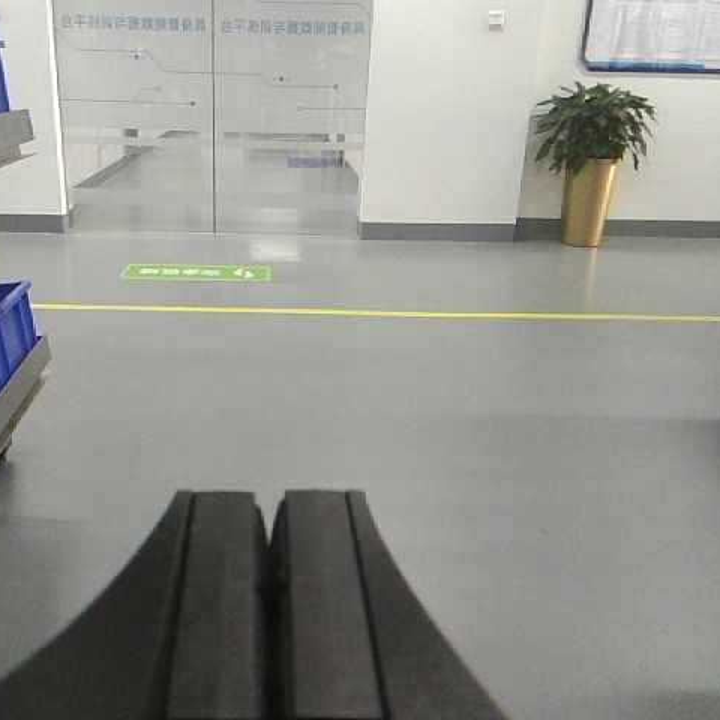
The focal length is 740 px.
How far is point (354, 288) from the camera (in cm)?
348.2
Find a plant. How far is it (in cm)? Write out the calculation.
Location: (600, 120)
Edge pixels: (594, 86), (594, 158)
Apparent size = 158 − 86 = 72 px
True size ≈ 40.6 cm
Distance from the camera = focal length × true size / apparent size = 740 × 40.6 / 72 = 417.3 cm
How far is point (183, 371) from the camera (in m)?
2.511
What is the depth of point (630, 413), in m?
2.270
